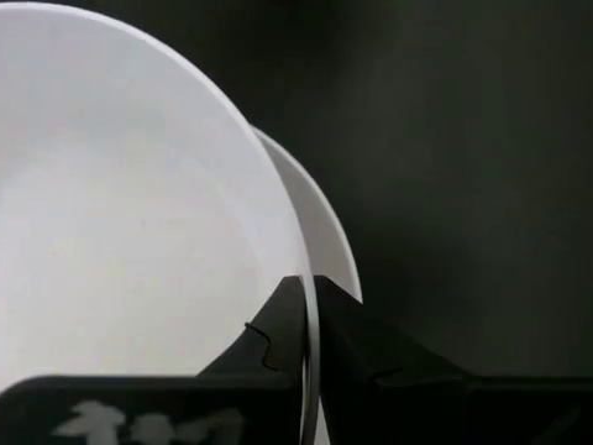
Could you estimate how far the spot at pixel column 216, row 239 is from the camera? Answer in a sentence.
Its depth is about 0.133 meters.

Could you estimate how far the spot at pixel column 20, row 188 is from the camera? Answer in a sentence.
Its depth is about 0.139 meters.

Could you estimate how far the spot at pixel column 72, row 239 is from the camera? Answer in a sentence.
Its depth is about 0.140 meters.

